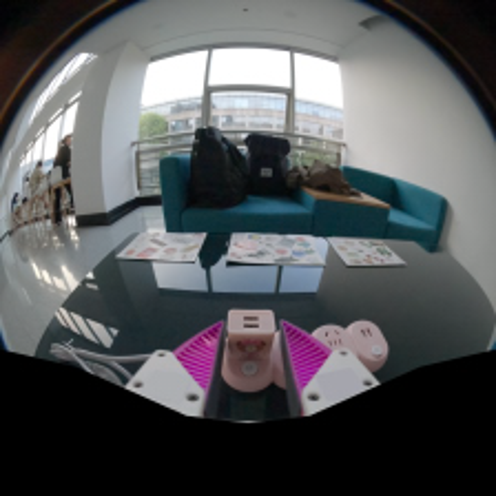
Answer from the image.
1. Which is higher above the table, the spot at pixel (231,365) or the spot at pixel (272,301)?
the spot at pixel (231,365)
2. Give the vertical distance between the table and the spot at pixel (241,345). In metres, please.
0.060 meters
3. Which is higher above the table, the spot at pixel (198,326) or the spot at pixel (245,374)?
the spot at pixel (245,374)
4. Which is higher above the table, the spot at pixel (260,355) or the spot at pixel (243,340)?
the spot at pixel (243,340)
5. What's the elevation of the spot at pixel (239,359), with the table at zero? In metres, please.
0.038 meters
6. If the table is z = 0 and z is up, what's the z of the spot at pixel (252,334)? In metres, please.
0.077 meters
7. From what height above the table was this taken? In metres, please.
0.205 meters
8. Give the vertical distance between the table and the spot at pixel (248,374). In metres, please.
0.031 meters
